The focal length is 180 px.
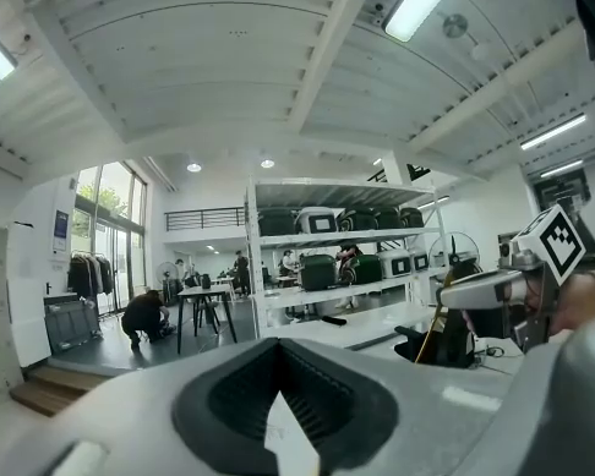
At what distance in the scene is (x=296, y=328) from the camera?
1.590 m

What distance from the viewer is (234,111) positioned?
1645 mm

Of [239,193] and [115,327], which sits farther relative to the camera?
[239,193]

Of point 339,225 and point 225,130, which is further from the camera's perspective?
point 225,130

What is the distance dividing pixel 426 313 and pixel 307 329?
3.711 feet

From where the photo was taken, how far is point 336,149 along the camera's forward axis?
2225 mm

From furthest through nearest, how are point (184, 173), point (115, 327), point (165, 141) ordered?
point (184, 173)
point (115, 327)
point (165, 141)

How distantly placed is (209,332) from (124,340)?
1341mm

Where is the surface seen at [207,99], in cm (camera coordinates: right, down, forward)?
(-81.6, -133.8, 139.9)

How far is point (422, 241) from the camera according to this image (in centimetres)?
213.8

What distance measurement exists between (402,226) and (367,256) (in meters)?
0.521

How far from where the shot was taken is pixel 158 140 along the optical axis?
1.512 metres

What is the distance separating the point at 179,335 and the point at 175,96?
2528 millimetres

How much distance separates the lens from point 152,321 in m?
1.915

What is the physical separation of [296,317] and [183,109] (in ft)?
10.805

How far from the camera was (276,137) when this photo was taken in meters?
1.899

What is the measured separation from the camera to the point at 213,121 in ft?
5.515

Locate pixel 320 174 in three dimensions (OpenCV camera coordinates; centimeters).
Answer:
(78.9, -216.1, 612.9)

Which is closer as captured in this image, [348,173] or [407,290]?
[407,290]

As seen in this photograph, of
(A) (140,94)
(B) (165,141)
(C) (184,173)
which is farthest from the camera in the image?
(C) (184,173)

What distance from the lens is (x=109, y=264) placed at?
2581 mm

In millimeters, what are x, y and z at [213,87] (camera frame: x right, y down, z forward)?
(-707, -1368, 1289)

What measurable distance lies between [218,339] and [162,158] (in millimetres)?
5990
